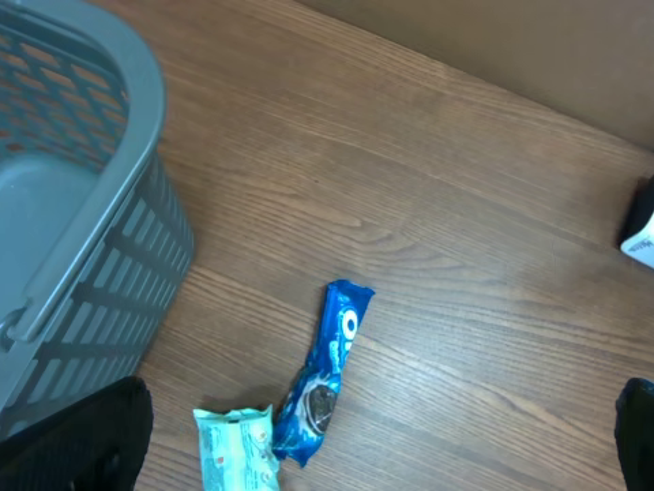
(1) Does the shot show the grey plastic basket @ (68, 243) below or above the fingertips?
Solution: In the shot, the grey plastic basket @ (68, 243) is above the fingertips.
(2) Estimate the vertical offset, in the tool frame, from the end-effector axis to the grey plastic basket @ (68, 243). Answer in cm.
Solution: You'd move 2.0 cm down.
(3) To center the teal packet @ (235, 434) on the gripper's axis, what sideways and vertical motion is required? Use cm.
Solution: The in-plane displacement from the gripper axis to the teal packet @ (235, 434) amounts to 13.5 cm left and 26.6 cm down.
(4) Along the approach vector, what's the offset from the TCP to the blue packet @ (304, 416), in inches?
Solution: Roughly 9.5 in ahead of the tips.
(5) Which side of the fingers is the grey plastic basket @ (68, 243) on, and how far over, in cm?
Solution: About 15.1 cm left.
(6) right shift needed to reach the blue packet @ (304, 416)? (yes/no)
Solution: no
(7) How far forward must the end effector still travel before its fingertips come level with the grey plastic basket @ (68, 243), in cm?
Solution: Around 12.2 cm to go.
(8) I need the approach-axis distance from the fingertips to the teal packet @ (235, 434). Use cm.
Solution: Approx. 22.2 cm.
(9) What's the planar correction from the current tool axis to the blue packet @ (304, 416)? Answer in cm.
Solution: Move the gripper 7.2 cm left and 26.3 cm down.
